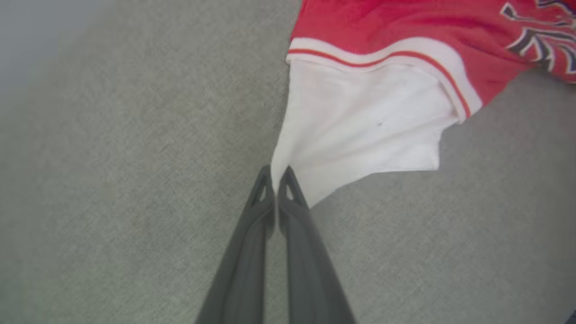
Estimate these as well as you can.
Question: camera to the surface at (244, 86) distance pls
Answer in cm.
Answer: 16.6 cm

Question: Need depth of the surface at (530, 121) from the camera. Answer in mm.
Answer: 166 mm

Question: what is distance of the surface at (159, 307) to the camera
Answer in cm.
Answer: 15.2 cm

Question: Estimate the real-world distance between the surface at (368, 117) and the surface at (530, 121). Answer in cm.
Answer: 14.0 cm

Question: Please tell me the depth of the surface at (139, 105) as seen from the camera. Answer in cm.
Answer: 16.9 cm

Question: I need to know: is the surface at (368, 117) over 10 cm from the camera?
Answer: yep

